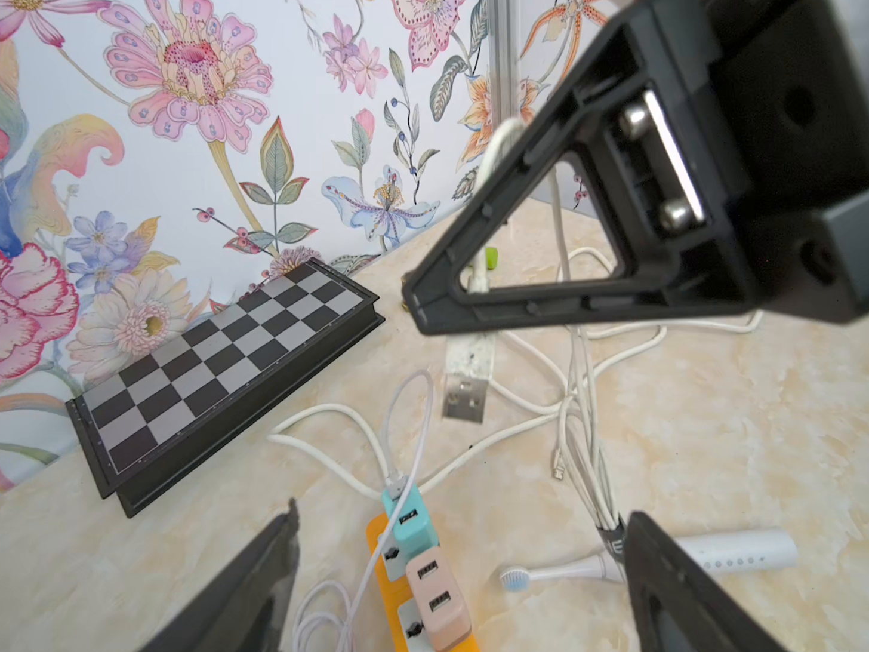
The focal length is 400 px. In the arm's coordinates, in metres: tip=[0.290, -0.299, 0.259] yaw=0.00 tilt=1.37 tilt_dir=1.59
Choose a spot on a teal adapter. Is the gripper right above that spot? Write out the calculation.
Teal adapter: at (407, 519)
Where the gripper would land: below the picture
Offset right in the picture ≈ -0.053 m
Offset up in the picture ≈ 0.086 m
Picture right, in the arm's axes = (cos(yaw), sin(yaw)) = (cos(0.00), sin(0.00)) = (1.000, 0.000)
Picture up, in the arm's axes = (-sin(yaw), cos(yaw)) = (0.000, 1.000)
Move = offset right · picture right + offset up · picture up = -0.053 · (1.000, 0.000) + 0.086 · (0.000, 1.000) = (-0.053, 0.086) m
Target = tip + move = (0.290, -0.299) + (-0.053, 0.086) = (0.237, -0.213) m
Distance to move = √((-0.053)² + 0.086²) = 0.101 m
Lined up (within 0.02 m)? 0.101 ≥ 0.02, so no
